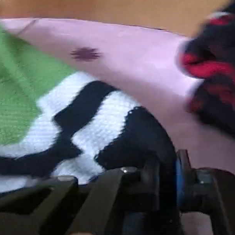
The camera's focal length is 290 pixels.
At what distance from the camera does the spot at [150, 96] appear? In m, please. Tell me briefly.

It's roughly 0.212 metres from the lens.

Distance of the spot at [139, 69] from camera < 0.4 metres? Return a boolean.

True

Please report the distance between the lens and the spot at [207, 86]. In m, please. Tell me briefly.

0.178 metres or so.

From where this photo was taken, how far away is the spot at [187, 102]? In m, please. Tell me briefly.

About 0.198 metres from the camera.

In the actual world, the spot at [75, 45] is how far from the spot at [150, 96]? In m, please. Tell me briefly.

It's about 0.103 metres.

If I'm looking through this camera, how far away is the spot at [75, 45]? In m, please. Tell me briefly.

Estimated at 0.272 metres.

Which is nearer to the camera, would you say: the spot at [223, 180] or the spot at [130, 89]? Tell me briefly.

That's the spot at [223, 180].

